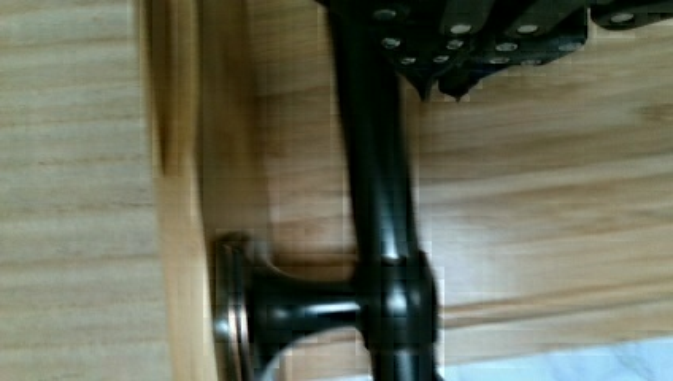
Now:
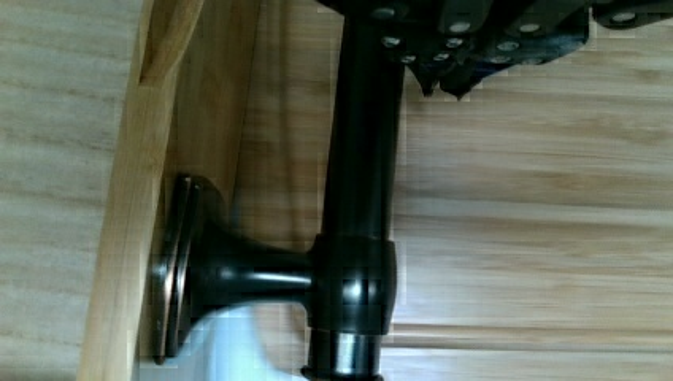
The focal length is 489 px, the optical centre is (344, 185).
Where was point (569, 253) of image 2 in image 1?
[497, 224]
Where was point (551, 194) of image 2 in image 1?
[473, 171]
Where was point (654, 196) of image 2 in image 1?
[578, 152]
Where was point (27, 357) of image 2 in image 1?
out of view
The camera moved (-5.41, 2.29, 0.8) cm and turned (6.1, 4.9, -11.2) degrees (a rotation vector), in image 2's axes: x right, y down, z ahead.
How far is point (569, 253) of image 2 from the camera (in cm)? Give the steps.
Match in image 1: (497, 224)
Lens distortion: small
Corrected for the turn = (497, 224) rotated by (-6.1, -4.9, 11.2) degrees = (439, 300)
Disparity in x = 439 − 569 = -130 px
Pixels from centre = 439 − 344 = 95 px
Depth = (focal length × move right − pixels from centre × move ahead) ÷ disparity = (489 × (-5.41) − 95 × 0.8) ÷ (-130) = (-2645.49 − 76) ÷ (-130) = -2721.49 ÷ (-130) = 20.9 cm
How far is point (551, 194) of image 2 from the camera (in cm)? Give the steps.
Match in image 1: (473, 171)
Lens distortion: small
Corrected for the turn = (473, 171) rotated by (-6.1, -4.9, 11.2) degrees = (425, 244)
Disparity in x = 425 − 551 = -126 px
Pixels from centre = 425 − 344 = 81 px
Depth = (focal length × move right − pixels from centre × move ahead) ÷ disparity = (489 × (-5.41) − 81 × 0.8) ÷ (-126) = (-2645.49 − 64.8) ÷ (-126) = -2710.29 ÷ (-126) = 21.5 cm
